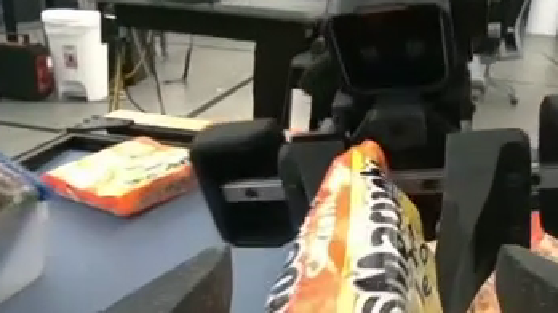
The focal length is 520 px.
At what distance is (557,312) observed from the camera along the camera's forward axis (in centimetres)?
7.9

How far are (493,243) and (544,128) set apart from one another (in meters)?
0.049

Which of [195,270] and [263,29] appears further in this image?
[263,29]

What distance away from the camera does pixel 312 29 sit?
95.3 centimetres

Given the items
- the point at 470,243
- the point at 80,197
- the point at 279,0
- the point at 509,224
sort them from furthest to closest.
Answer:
1. the point at 279,0
2. the point at 80,197
3. the point at 509,224
4. the point at 470,243

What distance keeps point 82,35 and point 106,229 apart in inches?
141.07

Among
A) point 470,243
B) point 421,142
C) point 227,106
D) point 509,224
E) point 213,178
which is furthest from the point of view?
point 227,106

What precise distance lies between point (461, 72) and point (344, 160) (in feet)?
0.305

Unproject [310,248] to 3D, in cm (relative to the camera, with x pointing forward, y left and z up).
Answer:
(11.4, -0.7, -2.0)

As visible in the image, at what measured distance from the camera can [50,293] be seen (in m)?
0.371

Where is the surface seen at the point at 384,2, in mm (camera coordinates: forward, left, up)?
(187, -38, 56)

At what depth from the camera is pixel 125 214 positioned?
478 millimetres

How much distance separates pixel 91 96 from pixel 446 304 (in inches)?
157.88

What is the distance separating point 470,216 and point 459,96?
0.229ft

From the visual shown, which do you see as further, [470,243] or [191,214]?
[191,214]

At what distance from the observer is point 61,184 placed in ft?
1.629

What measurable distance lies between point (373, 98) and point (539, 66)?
18.884ft

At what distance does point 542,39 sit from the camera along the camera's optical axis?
5.506 metres

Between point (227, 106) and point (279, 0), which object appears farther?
point (227, 106)

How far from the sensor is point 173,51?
5216mm

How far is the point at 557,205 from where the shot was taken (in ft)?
0.650

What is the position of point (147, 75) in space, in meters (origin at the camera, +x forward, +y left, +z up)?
(4.402, 1.072, 0.663)

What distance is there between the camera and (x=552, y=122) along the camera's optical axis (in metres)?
0.183
